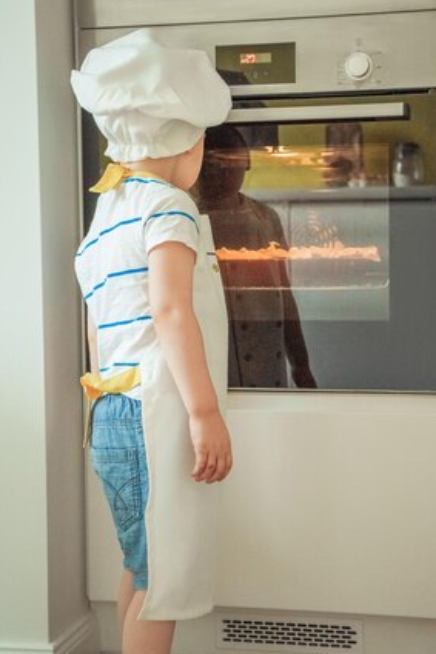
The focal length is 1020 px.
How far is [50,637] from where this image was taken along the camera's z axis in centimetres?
195

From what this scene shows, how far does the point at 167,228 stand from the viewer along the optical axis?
1.53m

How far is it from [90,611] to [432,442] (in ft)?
2.64

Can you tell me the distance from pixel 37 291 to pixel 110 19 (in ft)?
1.87

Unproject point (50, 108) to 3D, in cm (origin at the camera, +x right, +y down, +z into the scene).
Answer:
(-32, -42, 195)

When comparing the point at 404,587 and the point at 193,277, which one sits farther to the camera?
the point at 404,587

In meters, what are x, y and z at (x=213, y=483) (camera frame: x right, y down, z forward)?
(-0.01, 0.25, 1.65)

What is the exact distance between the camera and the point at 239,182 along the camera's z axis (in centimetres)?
199

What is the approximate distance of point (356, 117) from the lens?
6.28 feet

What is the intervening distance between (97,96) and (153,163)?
14 centimetres

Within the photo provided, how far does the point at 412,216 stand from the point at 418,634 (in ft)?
2.67

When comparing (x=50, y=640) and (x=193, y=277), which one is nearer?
(x=193, y=277)

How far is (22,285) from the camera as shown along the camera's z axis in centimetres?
192

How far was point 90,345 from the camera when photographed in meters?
1.89

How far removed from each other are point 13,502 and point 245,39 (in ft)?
3.27

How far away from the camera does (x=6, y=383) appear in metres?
1.94

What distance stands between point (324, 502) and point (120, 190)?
74 cm

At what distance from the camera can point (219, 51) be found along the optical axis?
1.97 metres

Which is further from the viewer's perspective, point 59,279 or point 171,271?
point 59,279

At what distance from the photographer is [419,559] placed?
1.93 metres

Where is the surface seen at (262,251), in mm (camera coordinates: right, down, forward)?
(87, -148, 1986)
